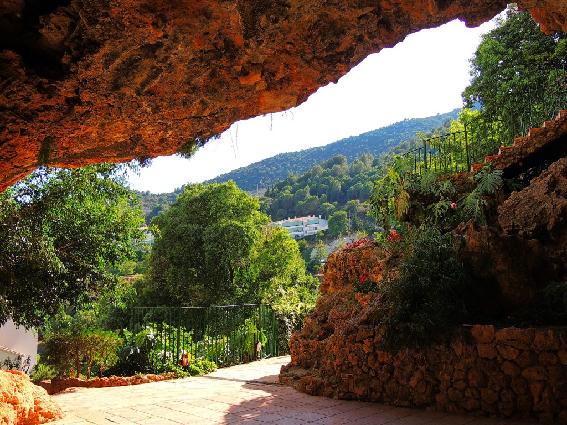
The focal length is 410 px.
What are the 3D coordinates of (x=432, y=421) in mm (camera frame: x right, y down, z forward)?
(1748, 2464, 4805)

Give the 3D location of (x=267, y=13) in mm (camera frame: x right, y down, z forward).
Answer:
(-138, -1741, 3564)

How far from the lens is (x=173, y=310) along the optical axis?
10766 millimetres

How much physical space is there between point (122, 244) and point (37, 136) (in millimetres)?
5753

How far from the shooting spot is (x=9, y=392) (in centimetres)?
501

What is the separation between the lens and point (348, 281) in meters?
9.17

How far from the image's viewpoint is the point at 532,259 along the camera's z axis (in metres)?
6.04

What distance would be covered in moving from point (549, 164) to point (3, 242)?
33.9 ft

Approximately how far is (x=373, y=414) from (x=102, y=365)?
6.90 meters

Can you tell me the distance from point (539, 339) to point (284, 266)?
18.0 meters

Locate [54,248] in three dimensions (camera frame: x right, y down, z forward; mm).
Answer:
(-4631, 734, 8266)

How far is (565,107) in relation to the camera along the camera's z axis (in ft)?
28.7

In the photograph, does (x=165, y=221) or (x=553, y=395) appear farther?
(x=165, y=221)

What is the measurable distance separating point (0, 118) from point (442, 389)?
5.83 metres

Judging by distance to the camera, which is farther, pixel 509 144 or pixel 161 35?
pixel 509 144

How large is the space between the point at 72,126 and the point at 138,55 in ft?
3.89

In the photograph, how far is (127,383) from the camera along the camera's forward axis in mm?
8656

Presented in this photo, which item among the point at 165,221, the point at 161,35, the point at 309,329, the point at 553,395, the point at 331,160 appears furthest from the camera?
the point at 331,160

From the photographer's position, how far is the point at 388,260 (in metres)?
7.79

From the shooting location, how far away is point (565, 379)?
455cm

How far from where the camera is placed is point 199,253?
2169cm

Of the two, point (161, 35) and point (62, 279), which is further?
point (62, 279)

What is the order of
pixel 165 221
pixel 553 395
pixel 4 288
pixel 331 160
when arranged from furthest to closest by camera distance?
pixel 331 160 > pixel 165 221 > pixel 4 288 > pixel 553 395
